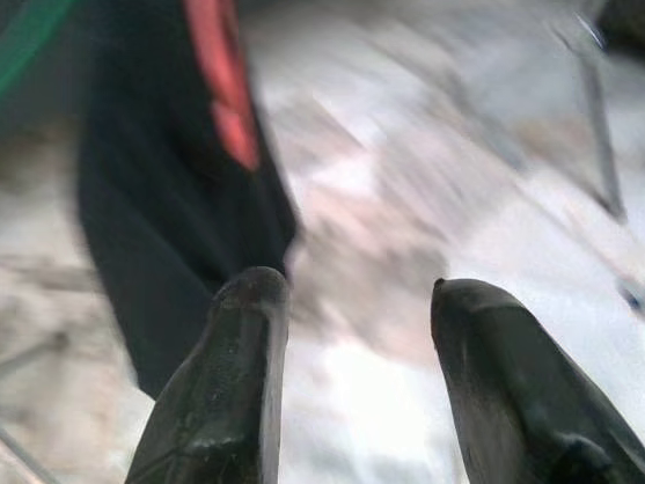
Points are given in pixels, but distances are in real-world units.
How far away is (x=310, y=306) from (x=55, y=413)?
0.503 metres

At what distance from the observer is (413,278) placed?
90.8cm

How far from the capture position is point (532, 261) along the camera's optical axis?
2.957 ft

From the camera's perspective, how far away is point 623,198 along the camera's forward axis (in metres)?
0.949

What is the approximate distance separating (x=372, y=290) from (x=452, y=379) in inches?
32.46

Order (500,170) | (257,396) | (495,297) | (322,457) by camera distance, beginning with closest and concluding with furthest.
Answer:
(257,396) < (495,297) < (322,457) < (500,170)

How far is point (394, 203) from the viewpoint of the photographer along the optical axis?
100.0cm

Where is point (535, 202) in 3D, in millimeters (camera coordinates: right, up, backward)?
(438, 82, -966)

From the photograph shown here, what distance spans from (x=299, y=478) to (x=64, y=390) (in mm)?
464

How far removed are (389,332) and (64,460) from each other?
61.2 centimetres

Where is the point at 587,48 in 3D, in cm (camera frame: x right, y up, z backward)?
(46.3, 33.9, -82.0)

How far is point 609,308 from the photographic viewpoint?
848 mm

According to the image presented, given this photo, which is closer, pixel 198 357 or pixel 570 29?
pixel 198 357

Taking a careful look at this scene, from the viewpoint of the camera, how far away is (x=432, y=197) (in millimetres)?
996

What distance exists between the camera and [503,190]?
0.987 m

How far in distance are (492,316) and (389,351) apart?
31.46 inches

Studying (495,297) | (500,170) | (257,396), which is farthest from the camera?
(500,170)

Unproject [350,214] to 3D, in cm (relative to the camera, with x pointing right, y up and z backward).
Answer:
(5.9, 5.8, -99.6)

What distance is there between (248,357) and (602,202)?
106.3 cm

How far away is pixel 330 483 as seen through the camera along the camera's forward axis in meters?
0.748

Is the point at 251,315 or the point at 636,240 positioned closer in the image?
the point at 251,315

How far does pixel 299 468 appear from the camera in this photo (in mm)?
764

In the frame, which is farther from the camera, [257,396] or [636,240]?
[636,240]
